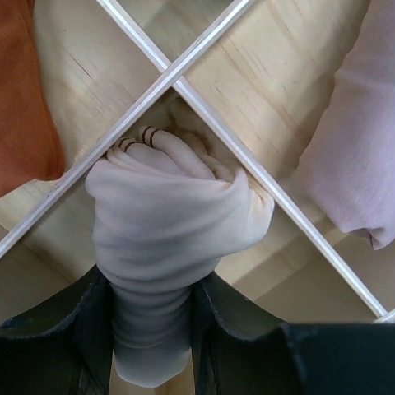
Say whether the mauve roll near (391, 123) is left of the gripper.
No.
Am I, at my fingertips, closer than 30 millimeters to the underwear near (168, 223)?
No.
